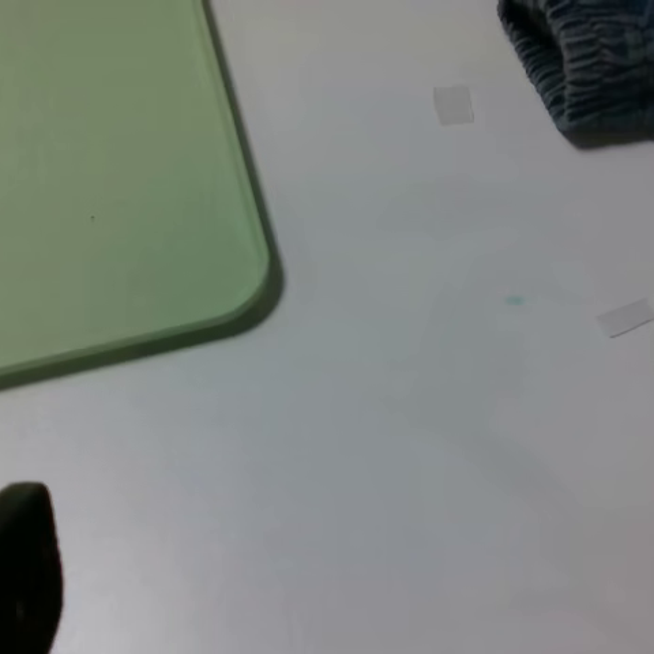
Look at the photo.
Q: Which side would I find the pale green tray at (49,177) on relative to my fingers, left or right? Answer in a sentence.
A: I'm going with left.
Q: Which side would I find the waistband at (620,61) on relative to my fingers, left or right? Answer in a sentence.
A: I'm going with right.
Q: I need the approach-axis distance from the fingertips to the waistband at (620,61). Tell me briefly.
A: 245 millimeters more.
Q: In the approach direction, what's the distance between the fingertips and the pale green tray at (49,177)? Tell me briefly.
A: Around 230 millimeters forward.
